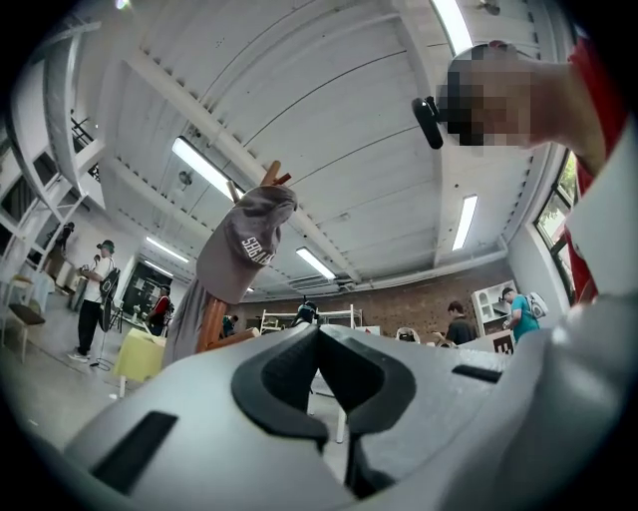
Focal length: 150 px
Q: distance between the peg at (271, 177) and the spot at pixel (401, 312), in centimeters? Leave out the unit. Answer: 379.0
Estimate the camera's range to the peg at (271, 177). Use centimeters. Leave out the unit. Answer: 43.8
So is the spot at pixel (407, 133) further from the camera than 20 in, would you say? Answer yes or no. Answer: Yes
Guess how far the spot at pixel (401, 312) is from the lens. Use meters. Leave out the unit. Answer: 3.153
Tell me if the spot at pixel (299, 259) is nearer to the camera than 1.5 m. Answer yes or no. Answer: No
